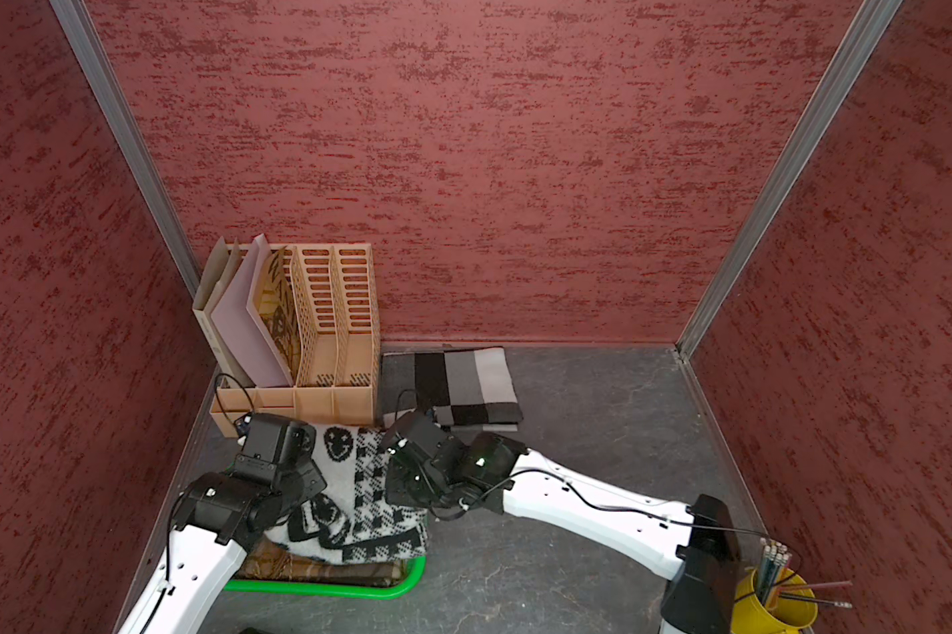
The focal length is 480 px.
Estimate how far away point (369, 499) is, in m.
0.769
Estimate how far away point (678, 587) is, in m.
0.447
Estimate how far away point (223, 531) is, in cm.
46.8
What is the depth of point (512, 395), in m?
1.115
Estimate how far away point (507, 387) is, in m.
1.129
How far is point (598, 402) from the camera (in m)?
1.124
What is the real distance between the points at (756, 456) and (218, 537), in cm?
103.4
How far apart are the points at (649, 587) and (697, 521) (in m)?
0.478
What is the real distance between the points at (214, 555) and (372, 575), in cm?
39.3
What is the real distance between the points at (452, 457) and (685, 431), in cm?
72.8
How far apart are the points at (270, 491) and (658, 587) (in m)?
0.707
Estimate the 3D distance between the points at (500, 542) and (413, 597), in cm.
19.1
